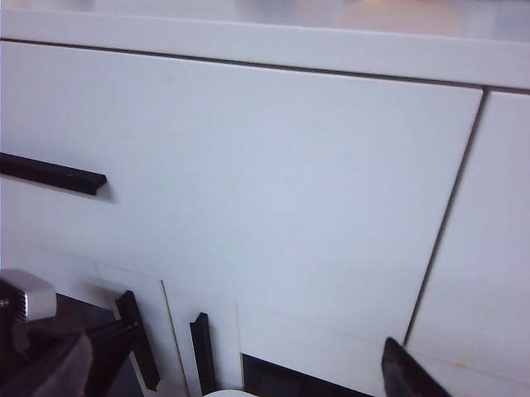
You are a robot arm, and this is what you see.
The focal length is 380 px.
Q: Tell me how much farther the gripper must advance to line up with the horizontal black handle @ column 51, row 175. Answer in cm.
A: 17.3 centimeters.
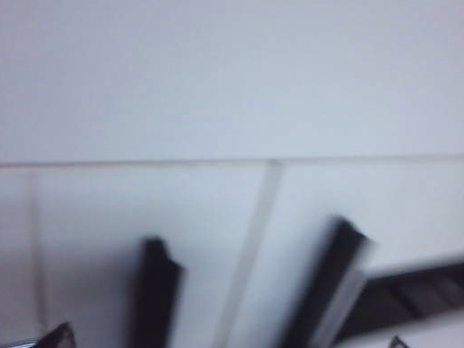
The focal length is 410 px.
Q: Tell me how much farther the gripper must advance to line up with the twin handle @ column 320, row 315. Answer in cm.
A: 6.0 centimeters.
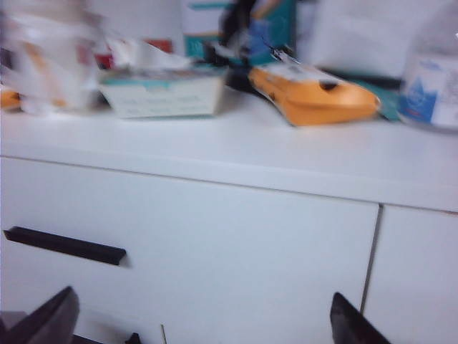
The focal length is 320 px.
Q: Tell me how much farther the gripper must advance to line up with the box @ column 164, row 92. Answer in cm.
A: 26.2 centimeters.
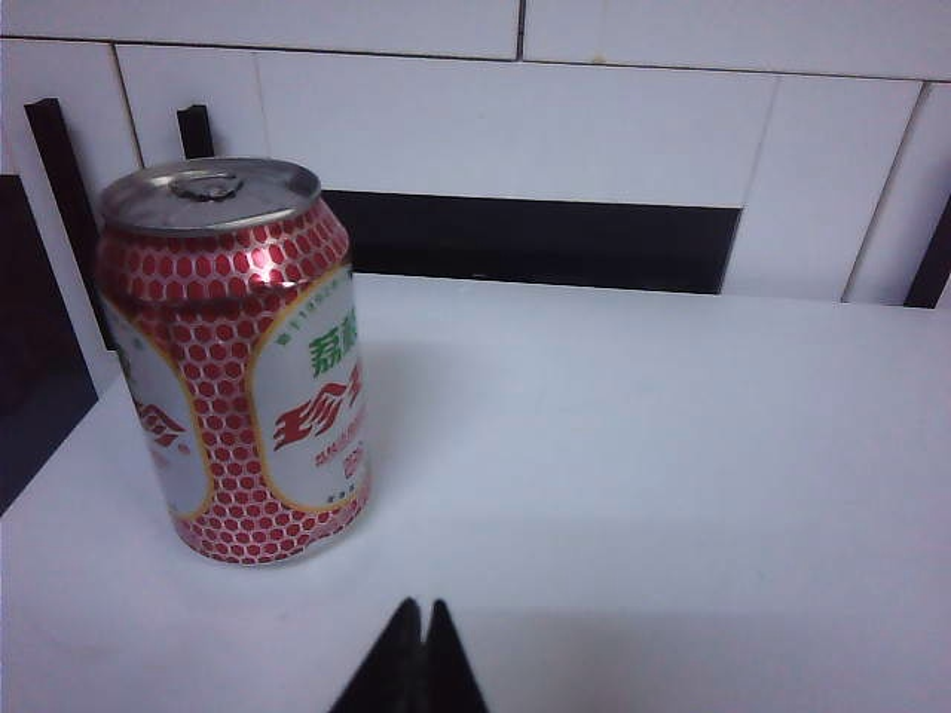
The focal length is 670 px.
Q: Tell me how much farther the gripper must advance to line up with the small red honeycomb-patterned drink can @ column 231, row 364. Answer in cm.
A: 7.8 centimeters.
